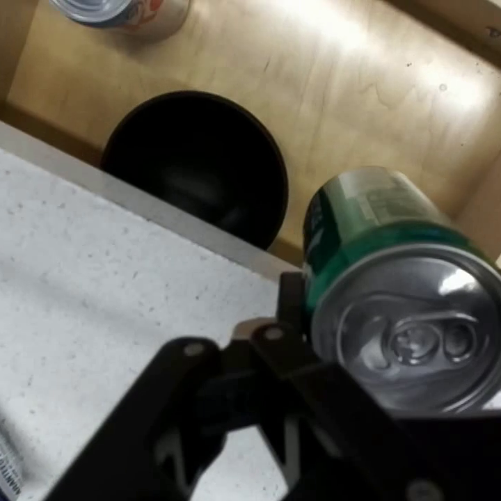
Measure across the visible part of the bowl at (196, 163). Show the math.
Physical span ≈ 11.3 cm
Edge pixels: (126, 115), (288, 196)
Span in pixels = √((288 − 126)² + (196 − 115)²) = 181 px
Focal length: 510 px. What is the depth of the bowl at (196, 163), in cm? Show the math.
Depth = focal length × physical span / span in pixels = 510 × 11.3 / 181 = 31.8 cm
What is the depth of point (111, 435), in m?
0.091
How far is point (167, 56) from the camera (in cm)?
35.9
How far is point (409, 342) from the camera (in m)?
0.138
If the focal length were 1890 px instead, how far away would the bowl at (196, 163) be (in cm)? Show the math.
Depth = focal length × physical span / span in pixels = 1890 × 11.3 / 181 = 118.0 cm
